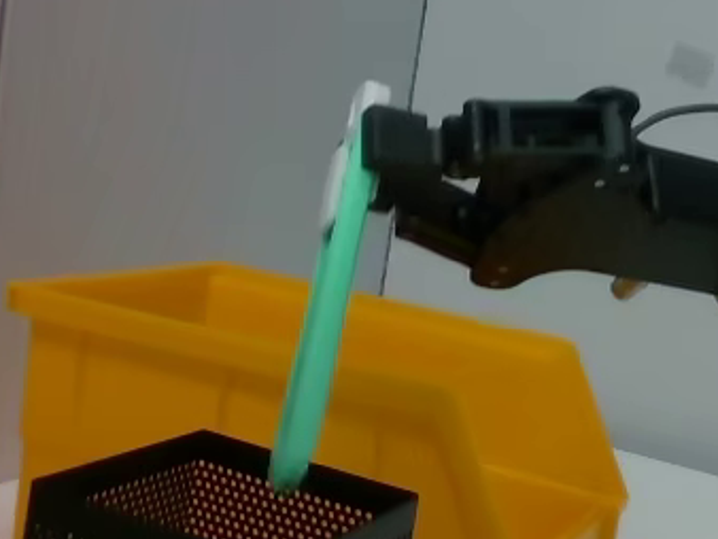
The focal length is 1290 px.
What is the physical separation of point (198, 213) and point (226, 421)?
28.7cm

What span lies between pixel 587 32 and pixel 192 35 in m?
0.310

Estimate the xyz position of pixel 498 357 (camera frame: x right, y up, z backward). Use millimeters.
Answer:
(60, -38, -555)

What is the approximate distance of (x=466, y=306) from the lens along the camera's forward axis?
0.942m

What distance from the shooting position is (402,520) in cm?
34.0

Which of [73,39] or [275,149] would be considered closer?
[73,39]

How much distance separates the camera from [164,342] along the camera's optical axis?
474 mm

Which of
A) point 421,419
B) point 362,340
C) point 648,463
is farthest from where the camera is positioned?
point 648,463

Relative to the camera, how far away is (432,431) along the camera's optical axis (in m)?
0.431

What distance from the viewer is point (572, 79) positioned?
89.4cm

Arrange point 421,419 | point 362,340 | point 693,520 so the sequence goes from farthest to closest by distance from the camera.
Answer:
1. point 693,520
2. point 362,340
3. point 421,419

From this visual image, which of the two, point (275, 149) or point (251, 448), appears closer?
point (251, 448)

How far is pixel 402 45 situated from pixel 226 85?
0.213 metres

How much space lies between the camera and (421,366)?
0.570 metres

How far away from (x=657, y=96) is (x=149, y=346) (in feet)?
1.649

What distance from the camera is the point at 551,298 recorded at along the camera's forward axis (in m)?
0.916

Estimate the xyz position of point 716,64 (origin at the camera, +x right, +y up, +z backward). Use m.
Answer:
(0.240, 0.138, -0.852)

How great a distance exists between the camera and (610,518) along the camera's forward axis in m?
0.528

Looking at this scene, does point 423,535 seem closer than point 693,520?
Yes

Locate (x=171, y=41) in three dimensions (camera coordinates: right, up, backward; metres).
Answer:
(-0.098, 0.120, -0.688)

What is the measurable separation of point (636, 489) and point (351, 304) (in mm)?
288

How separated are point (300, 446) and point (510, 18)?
1.989 feet

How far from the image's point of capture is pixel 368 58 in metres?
0.877
